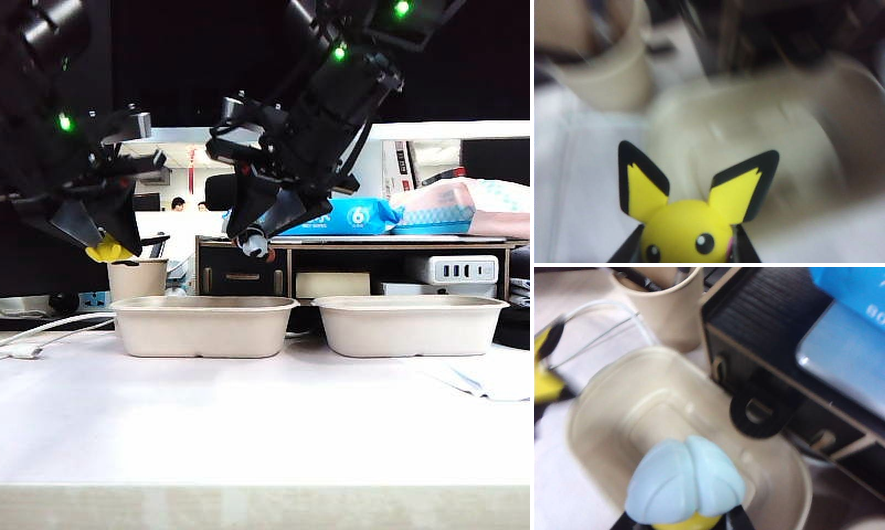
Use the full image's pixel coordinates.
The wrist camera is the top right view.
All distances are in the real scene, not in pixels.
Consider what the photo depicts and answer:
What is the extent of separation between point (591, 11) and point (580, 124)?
10.0 centimetres

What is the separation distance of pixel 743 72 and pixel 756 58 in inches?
0.63

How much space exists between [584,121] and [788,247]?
7.82 inches

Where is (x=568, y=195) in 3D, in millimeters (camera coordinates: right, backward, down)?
(-116, -199, 50)

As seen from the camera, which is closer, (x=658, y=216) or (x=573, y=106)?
(x=658, y=216)

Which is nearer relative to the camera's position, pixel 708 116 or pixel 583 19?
pixel 583 19

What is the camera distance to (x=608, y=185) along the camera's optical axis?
0.665 ft

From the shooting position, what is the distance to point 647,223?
0.282 feet

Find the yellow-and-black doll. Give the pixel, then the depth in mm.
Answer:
(688,220), 81 mm

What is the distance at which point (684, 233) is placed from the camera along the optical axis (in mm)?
77

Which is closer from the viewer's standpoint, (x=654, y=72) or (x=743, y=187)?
(x=743, y=187)

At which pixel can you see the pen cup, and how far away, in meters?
(611, 76), 0.141 meters

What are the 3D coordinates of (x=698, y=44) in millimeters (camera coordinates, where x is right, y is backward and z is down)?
(-14, -223, -78)

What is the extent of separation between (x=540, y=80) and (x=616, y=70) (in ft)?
0.44

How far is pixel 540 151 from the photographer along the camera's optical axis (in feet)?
0.68

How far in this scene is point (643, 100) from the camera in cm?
20.2

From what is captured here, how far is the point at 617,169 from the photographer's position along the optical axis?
20.7 centimetres

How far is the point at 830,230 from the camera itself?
7.91 inches

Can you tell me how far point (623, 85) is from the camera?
0.16m
